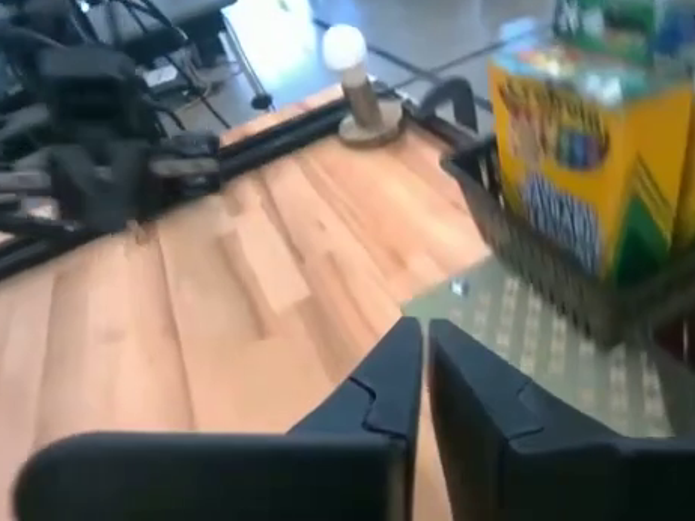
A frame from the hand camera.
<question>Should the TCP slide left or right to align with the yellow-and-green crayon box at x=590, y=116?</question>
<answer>right</answer>
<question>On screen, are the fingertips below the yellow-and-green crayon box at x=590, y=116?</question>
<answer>yes</answer>
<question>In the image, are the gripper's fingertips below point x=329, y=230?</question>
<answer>yes</answer>
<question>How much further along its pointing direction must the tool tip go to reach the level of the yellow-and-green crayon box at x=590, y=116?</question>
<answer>5.7 centimetres</answer>
